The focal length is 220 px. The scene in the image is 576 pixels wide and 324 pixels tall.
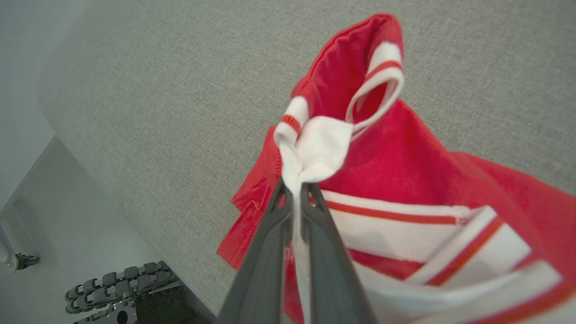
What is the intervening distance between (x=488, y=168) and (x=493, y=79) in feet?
0.21

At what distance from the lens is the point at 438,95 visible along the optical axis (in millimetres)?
144

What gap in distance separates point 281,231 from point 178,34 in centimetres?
25.1

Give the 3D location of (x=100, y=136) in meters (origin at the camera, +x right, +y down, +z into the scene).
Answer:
(-0.205, -0.026, 0.234)

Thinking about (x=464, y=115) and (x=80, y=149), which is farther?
(x=80, y=149)

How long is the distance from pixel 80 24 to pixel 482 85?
19.67 inches

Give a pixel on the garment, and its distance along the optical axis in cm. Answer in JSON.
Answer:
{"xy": [405, 171], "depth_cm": 13.4}

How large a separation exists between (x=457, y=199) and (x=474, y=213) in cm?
1.0

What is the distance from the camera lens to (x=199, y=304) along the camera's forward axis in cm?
17.3

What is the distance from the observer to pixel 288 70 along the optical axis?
0.18m

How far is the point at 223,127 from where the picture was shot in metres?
0.18

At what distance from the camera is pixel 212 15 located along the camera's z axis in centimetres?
22.5

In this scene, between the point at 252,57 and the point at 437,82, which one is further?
the point at 252,57

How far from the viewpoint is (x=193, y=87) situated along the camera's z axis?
0.20m

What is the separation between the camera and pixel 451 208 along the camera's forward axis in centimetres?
12.0

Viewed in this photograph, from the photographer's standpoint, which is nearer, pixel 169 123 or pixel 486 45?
pixel 486 45

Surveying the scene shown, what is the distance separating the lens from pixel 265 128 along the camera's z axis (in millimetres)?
171

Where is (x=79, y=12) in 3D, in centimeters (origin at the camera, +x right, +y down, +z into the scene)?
(-33.1, -23.5, 32.8)
